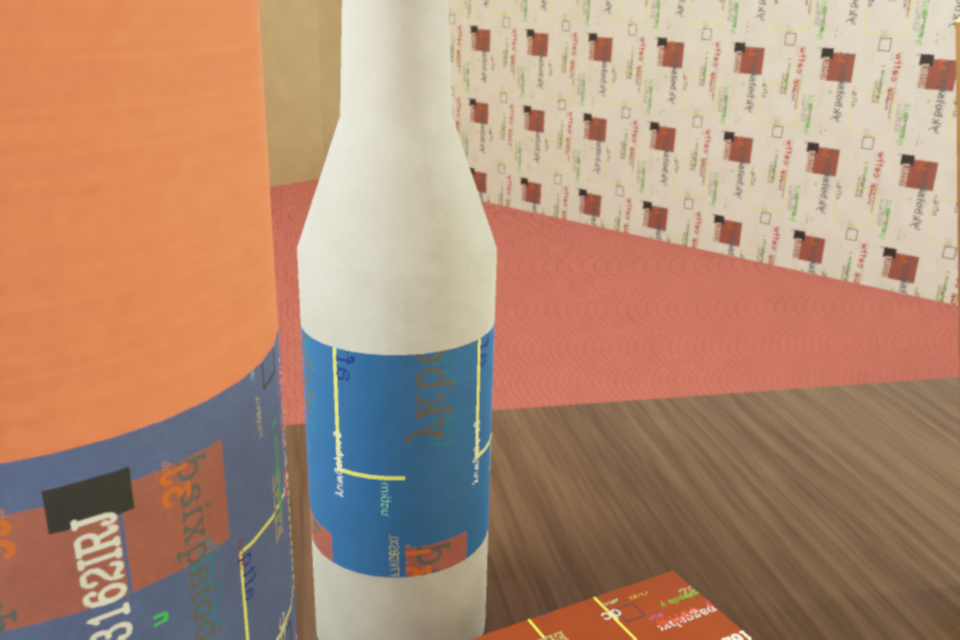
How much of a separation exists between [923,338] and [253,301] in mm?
2549

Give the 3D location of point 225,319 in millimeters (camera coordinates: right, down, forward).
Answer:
(-38, 0, 133)

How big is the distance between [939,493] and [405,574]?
26.8 centimetres

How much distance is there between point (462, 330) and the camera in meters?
0.258

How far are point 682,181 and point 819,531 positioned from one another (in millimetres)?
2867

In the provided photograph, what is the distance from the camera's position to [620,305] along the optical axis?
8.435 ft

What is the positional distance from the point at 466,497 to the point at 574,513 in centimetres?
12.0

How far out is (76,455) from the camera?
0.387ft

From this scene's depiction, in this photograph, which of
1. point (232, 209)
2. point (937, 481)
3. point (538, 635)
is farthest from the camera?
point (937, 481)

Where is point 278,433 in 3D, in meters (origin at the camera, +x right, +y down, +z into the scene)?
(-0.035, 0.020, 0.157)

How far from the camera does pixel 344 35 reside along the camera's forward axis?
0.801 ft

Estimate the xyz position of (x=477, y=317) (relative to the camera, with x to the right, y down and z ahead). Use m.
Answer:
(-0.001, -0.001, 0.262)

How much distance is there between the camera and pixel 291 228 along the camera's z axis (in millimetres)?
3280

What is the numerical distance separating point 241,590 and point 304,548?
0.218 metres

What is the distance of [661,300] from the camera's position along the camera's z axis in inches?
103.18

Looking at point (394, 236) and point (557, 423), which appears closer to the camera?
point (394, 236)

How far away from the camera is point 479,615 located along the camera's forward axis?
0.306 meters

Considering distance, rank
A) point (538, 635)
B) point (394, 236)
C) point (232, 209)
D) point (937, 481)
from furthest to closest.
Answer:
point (937, 481) > point (538, 635) > point (394, 236) > point (232, 209)

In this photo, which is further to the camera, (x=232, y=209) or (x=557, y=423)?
(x=557, y=423)

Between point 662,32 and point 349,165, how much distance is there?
301.5 cm

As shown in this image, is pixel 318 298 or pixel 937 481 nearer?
pixel 318 298

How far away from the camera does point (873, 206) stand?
2729mm

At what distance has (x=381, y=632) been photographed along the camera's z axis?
11.26 inches
